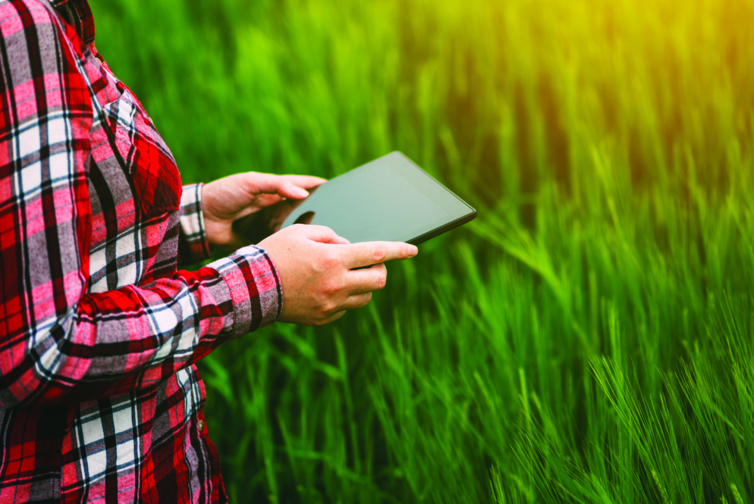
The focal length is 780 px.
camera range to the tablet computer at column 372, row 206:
37.7 in
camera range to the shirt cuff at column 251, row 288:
29.6 in
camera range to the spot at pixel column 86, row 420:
28.6 in
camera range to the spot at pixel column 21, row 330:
25.0 in
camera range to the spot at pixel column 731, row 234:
40.4 in
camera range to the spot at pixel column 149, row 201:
28.7 in
